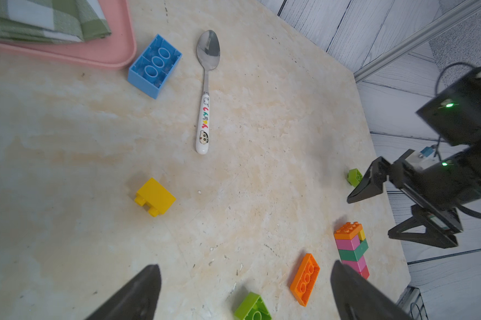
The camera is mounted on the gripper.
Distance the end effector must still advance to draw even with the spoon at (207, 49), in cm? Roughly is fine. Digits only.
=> 25
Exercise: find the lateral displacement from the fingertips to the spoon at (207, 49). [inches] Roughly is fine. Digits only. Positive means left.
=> 2
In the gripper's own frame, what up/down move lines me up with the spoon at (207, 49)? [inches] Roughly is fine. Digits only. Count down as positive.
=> -4
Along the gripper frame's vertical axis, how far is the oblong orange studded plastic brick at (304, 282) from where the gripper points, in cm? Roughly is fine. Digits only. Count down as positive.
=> 18
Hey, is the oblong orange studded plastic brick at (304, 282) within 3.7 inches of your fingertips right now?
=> no
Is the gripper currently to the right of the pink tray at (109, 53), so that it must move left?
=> yes
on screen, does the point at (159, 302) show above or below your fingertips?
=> below
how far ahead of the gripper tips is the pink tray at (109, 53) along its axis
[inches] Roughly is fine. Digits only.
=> 6
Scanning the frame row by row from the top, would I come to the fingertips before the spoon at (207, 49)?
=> no
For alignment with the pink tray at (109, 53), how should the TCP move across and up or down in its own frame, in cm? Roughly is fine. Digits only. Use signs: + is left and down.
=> (14, -10)
